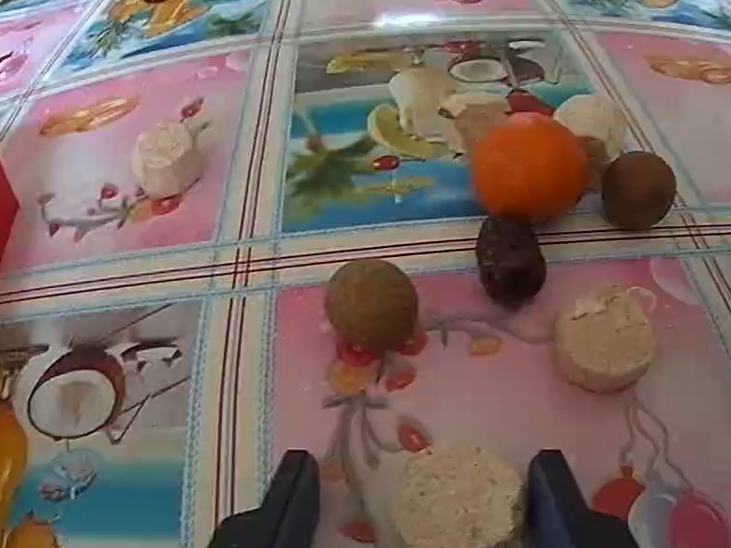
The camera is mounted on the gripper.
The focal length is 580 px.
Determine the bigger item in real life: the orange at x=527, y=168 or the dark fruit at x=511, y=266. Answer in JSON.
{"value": "orange"}

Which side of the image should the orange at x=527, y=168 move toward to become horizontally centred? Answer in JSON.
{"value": "left"}

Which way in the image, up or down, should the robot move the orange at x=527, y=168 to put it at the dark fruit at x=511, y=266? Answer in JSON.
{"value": "down"}

